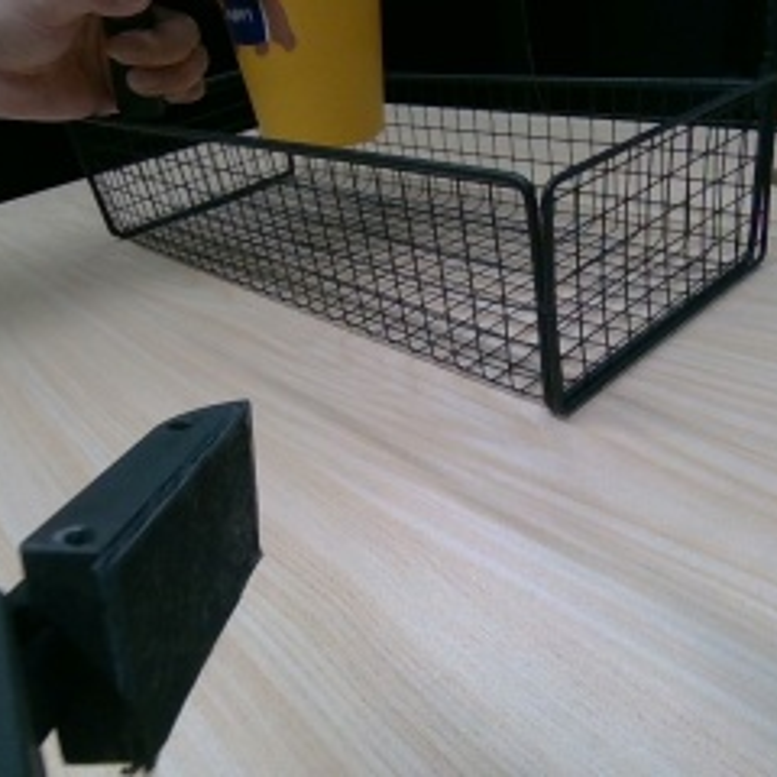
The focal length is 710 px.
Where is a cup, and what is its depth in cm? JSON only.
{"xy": [322, 76], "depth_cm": 30.2}
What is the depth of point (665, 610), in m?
0.162
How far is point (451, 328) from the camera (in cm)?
28.9
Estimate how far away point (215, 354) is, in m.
0.302
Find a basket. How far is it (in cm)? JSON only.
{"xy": [548, 257], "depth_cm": 19.8}
